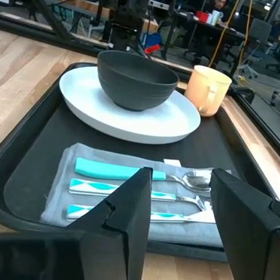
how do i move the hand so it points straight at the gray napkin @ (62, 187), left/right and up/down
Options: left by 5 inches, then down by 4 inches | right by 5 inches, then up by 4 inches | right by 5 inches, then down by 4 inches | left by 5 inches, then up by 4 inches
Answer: left by 5 inches, then down by 4 inches
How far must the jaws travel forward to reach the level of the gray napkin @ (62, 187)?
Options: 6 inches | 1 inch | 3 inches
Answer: 6 inches
